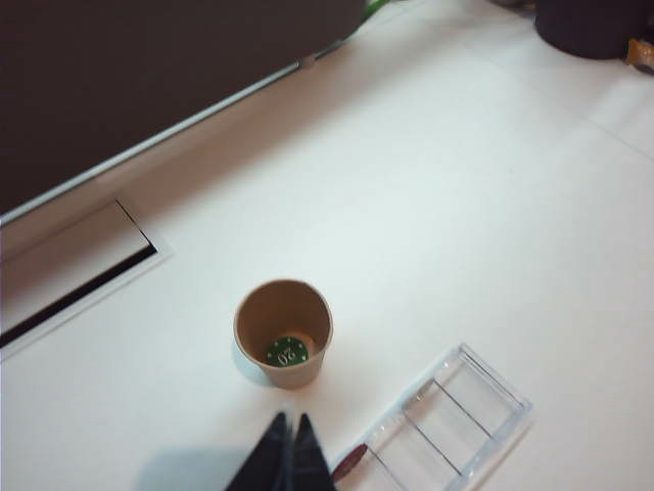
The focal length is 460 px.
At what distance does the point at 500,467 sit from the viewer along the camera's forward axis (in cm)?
38.0

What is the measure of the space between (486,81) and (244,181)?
36.0 cm

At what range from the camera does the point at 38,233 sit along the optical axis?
499 millimetres

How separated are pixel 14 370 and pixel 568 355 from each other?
1.659ft

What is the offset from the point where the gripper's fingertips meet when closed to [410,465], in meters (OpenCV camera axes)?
(0.070, 0.141, 0.286)

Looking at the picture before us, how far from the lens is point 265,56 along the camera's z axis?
0.58 meters

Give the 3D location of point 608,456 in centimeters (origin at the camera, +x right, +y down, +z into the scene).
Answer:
(22.6, 17.4, 38.5)

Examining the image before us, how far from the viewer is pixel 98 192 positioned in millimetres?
530

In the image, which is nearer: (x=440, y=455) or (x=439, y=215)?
(x=440, y=455)

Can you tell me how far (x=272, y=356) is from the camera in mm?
421

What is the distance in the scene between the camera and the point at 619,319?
1.477 feet

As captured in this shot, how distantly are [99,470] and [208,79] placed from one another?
412 millimetres

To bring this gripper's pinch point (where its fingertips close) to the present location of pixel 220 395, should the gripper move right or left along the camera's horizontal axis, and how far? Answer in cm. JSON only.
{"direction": "left", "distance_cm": 9.3}

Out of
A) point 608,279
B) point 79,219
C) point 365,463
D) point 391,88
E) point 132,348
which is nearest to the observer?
point 365,463

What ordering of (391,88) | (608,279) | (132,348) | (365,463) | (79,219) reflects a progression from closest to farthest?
(365,463), (132,348), (608,279), (79,219), (391,88)

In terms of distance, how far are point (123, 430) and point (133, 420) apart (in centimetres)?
1.0

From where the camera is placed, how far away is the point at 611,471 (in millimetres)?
379

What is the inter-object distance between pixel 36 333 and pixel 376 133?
0.43 metres

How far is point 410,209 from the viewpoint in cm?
52.0

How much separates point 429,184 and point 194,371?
1.062ft

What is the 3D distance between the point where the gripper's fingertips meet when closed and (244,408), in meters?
0.33

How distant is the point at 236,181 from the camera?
541 millimetres

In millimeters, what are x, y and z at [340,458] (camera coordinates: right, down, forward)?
(4, 175, 384)

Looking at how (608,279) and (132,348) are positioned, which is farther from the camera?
(608,279)

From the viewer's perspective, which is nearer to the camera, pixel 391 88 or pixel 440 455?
pixel 440 455

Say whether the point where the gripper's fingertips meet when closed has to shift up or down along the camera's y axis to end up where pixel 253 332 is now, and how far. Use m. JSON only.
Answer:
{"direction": "down", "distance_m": 0.034}

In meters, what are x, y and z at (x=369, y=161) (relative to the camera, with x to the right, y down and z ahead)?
(0.041, -0.103, 0.558)
